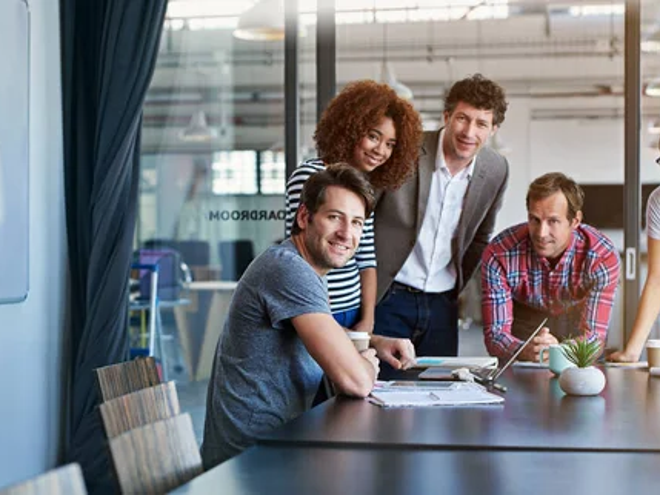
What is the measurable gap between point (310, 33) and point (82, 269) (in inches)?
64.3

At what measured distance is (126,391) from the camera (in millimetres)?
2863

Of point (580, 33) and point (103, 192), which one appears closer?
point (103, 192)

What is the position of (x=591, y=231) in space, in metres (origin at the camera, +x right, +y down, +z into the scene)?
(0.88, -0.05, 3.97)

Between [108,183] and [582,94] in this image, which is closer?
[108,183]

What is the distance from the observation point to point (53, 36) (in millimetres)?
5240

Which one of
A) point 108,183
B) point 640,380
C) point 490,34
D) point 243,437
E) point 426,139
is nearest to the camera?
point 243,437

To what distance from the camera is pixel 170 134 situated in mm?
5805

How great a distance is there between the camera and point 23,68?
4.83 meters

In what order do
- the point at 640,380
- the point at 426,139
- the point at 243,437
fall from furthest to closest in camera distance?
1. the point at 426,139
2. the point at 640,380
3. the point at 243,437

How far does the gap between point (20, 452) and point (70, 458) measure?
1.53 ft

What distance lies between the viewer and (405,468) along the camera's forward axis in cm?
194

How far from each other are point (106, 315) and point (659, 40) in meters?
2.90

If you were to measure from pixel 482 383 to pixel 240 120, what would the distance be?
116 inches

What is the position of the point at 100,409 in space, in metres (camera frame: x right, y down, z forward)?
(-0.38, 0.27, 1.92)

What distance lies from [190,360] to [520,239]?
241 cm

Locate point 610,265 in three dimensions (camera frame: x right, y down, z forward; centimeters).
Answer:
(93, 6, 390)

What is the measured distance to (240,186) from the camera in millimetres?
5764

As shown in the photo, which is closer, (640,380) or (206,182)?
(640,380)

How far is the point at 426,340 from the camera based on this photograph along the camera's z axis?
166 inches

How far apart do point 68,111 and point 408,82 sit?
276 cm

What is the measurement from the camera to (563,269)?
12.8 feet

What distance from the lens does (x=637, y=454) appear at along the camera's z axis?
6.83ft
